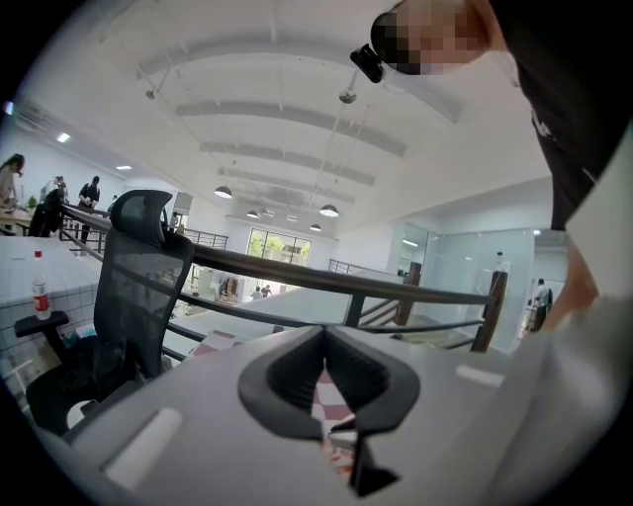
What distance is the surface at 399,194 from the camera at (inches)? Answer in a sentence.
The camera is separated from the surface at 399,194 by 118 inches.
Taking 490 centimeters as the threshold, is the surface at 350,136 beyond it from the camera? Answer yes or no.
No
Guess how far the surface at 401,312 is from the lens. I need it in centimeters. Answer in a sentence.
The depth of the surface at 401,312 is 230 centimeters.
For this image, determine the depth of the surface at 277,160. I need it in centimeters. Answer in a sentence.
In camera coordinates, the surface at 277,160 has a depth of 356 centimeters.
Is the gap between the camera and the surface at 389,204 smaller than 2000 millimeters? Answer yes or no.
No
